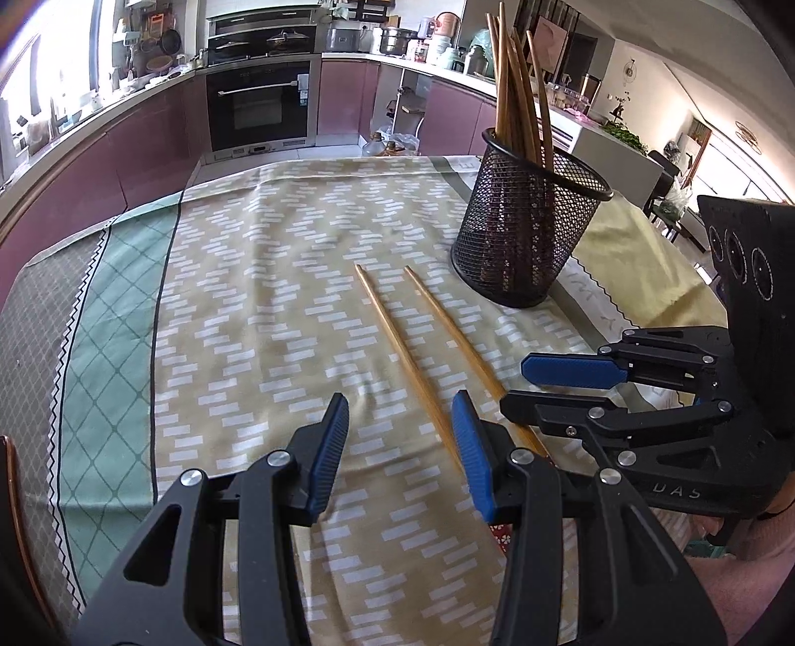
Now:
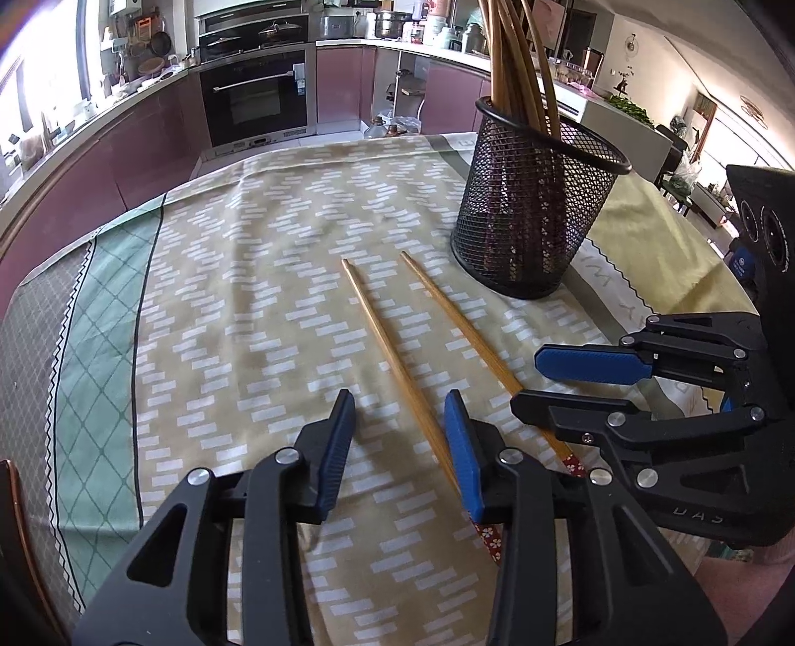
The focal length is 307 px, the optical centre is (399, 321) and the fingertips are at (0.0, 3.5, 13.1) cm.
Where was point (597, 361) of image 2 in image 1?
[578, 367]
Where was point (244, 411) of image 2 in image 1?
[266, 393]
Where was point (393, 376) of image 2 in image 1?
[401, 366]
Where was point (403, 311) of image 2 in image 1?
[410, 313]
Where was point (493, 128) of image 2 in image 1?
[495, 157]
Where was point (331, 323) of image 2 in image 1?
[346, 319]
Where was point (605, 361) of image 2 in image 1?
[585, 367]
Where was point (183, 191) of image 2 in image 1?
[201, 190]
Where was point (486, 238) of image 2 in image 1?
[484, 253]
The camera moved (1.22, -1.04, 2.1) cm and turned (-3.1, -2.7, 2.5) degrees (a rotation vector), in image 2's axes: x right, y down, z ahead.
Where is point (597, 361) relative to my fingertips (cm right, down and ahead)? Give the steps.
Match in image 1: (578, 367)
Lens distortion: too large to triangulate
Depth by eye ≈ 12.1 cm
Right of the camera ≈ 9.3 cm
Down from the camera ≈ 1.8 cm
Offset = (right, down, depth) − fingertips = (9.3, 1.8, 12.1) − (0.0, 3.5, 13.1) = (9.3, -1.7, -1.0) cm
Would the fingertips close on that exact spot? no
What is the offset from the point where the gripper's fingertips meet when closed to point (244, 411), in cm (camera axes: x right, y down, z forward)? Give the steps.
Match in image 1: (266, 393)
Lens distortion: too large to triangulate
Depth by eye ≈ 12.0 cm
Right of the camera ≈ -6.9 cm
Down from the camera ≈ 4.0 cm
Offset = (right, down, depth) − fingertips = (-6.9, 4.0, 12.0) − (0.0, 3.5, 13.1) = (-6.9, 0.5, -1.1) cm
Would the fingertips close on that exact spot? no
